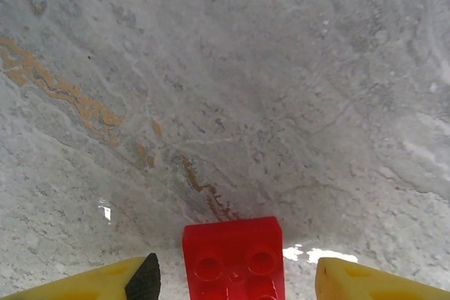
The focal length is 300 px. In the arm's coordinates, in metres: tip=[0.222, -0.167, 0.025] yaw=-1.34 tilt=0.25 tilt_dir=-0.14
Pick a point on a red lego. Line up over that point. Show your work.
Red lego: at (233, 257)
Going straight down, the gripper lands at: (234, 271)
Offset right in the picture ≈ -0.001 m
Offset up in the picture ≈ 0.004 m
Picture right, in the arm's axes = (cos(yaw), sin(yaw)) = (cos(-1.34), sin(-1.34)) = (0.229, -0.973)
Picture up, in the arm's axes = (-sin(yaw), cos(yaw)) = (0.973, 0.229)
Move = offset right × picture right + offset up × picture up = -0.001 × (0.229, -0.973) + 0.004 × (0.973, 0.229) = (0.004, 0.002) m
New position = tip + move = (0.222, -0.167) + (0.004, 0.002) = (0.226, -0.165) m
Length of the move = √(0.004² + 0.002²) = 0.004 m
Lined up to begin with (within 0.02 m)? 0.004 < 0.02, so yes
